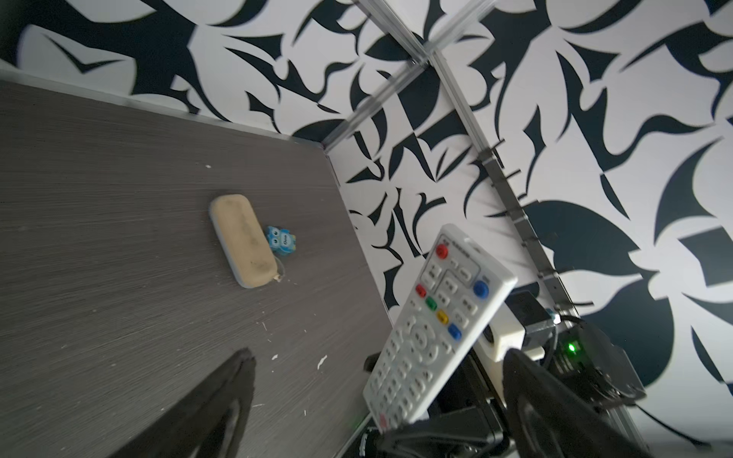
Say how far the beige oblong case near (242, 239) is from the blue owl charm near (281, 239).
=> I'd say 4.2 inches.
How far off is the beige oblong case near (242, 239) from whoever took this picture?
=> The camera is 19.2 inches from the beige oblong case near (242, 239).
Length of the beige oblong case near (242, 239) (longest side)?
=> Roughly 7.1 inches at its longest.
